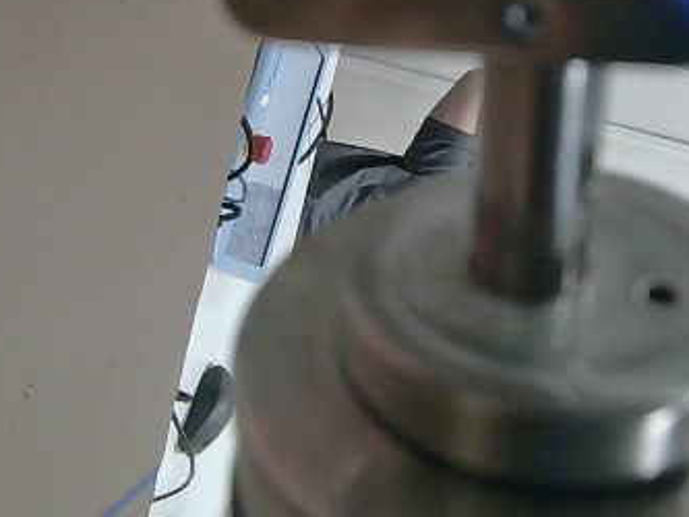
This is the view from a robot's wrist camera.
Estimate depth: the surface at (48,50).
=> Close to 39.9 cm.
For the log: distance between the surface at (83,79) and the surface at (625,453)?
=> My estimate is 37.4 cm.
Who's farther from the camera here, the surface at (555,154) or the surface at (166,137)?
=> The surface at (166,137) is further.
Tell me the distance from the viewpoint to the surface at (272,431).
=> The surface at (272,431) sits about 11.9 cm away.
